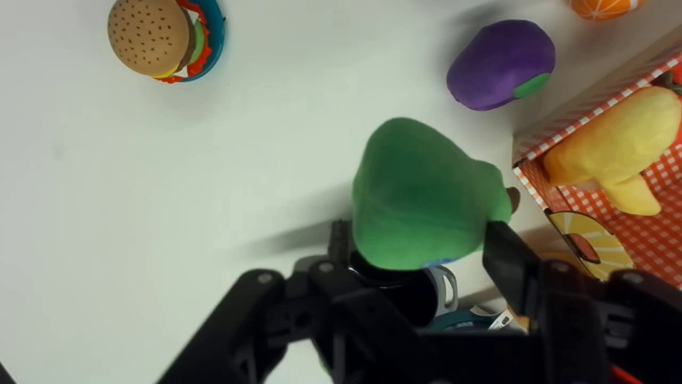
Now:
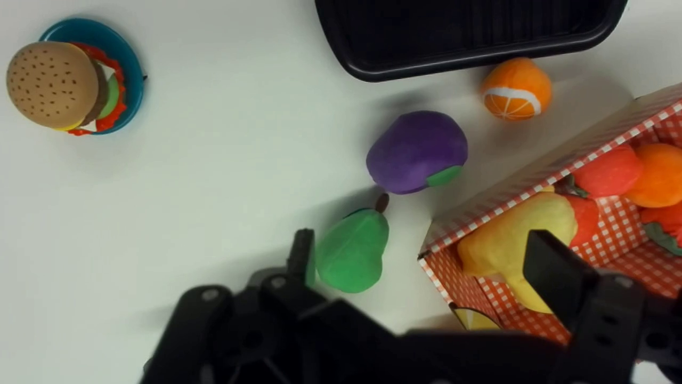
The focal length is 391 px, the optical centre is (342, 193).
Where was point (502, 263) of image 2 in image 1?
[598, 166]
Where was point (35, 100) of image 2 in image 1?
[138, 49]
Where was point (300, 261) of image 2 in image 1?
on the gripper
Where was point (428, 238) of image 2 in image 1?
[520, 148]
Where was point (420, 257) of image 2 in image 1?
[514, 166]
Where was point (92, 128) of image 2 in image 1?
[184, 74]
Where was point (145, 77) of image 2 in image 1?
[224, 18]
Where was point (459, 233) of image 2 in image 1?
[556, 138]
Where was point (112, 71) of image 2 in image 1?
[196, 15]
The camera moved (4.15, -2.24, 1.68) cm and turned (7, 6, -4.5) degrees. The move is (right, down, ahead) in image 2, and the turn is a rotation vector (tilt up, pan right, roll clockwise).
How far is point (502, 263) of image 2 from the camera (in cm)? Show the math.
Same point in image 1: (598, 166)
Lens distortion: small
With the camera's turn undone = (598, 166) rotated by (-7, -6, 4.5) degrees = (543, 231)
Disparity in x = 543 - 502 = 41 px
Pixels from centre = 543 - 342 = 201 px
Depth = (focal length * move right - pixels from centre * move ahead) / disparity = (391 * 4.15 - 201 * 1.68) / 41 = (1622.65 - 337.68) / 41 = 1284.97 / 41 = 31.3 cm
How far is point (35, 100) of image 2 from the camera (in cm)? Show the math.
Same point in image 1: (138, 49)
Lens distortion: small
With the camera's turn undone = (138, 49) rotated by (-7, -6, 4.5) degrees = (103, 77)
Disparity in x = 103 - 35 = 68 px
Pixels from centre = 103 - 342 = -239 px
Depth = (focal length * move right - pixels from centre * move ahead) / disparity = (391 * 4.15 - (-239) * 1.68) / 68 = (1622.65 - (-401.52)) / 68 = 2024.17 / 68 = 29.8 cm
